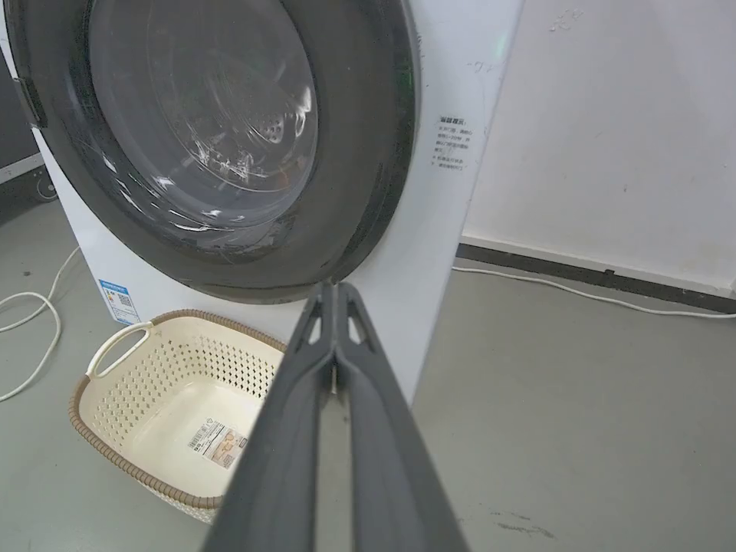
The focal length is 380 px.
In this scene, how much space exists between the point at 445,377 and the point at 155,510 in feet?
1.722

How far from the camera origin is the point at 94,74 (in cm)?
41.6

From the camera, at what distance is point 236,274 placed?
1.529 feet

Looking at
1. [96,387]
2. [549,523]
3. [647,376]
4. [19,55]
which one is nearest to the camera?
[19,55]

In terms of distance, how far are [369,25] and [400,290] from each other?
11.06 inches

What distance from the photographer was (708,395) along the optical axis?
0.750 m

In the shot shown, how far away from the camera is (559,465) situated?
2.030 ft

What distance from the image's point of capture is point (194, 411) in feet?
2.005

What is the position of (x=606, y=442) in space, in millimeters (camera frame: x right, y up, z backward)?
(394, -277, -657)

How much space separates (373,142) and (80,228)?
1.782 feet

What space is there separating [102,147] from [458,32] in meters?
0.442

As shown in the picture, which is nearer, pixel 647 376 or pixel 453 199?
pixel 453 199

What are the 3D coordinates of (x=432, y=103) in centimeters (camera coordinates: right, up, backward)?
(5.6, 15.1, -33.6)

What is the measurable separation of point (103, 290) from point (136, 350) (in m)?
0.203

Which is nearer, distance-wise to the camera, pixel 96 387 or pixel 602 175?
pixel 96 387

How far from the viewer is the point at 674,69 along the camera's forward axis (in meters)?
0.709

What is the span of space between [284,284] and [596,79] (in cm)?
72.4

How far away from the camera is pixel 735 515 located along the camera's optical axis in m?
0.576

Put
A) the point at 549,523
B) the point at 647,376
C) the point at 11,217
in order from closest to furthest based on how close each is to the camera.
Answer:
the point at 549,523 < the point at 647,376 < the point at 11,217

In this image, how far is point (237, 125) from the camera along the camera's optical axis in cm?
43.5

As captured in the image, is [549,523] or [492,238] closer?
[549,523]

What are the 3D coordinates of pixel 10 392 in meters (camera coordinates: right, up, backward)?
(-0.646, -0.212, -0.597)

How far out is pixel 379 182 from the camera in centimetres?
34.2
